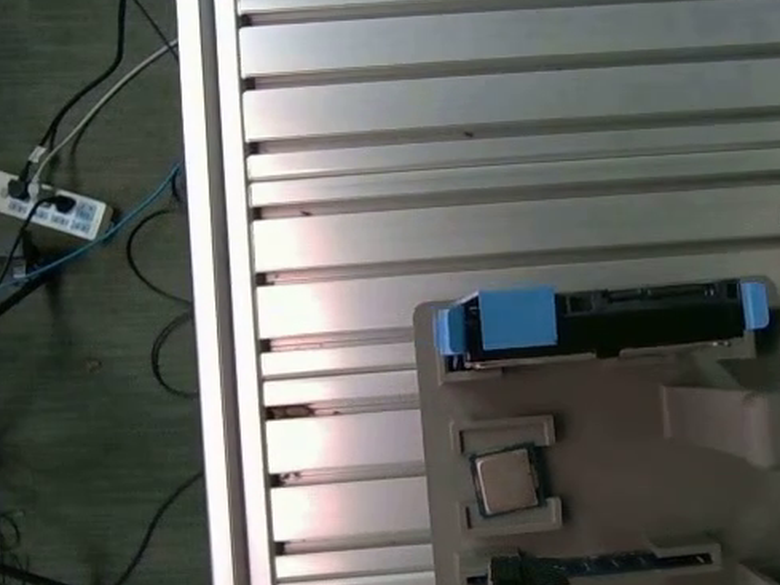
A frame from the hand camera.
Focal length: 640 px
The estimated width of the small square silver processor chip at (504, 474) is 3.5cm.
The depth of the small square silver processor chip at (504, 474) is 35.5cm.
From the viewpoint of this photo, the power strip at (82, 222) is 119.2cm away.
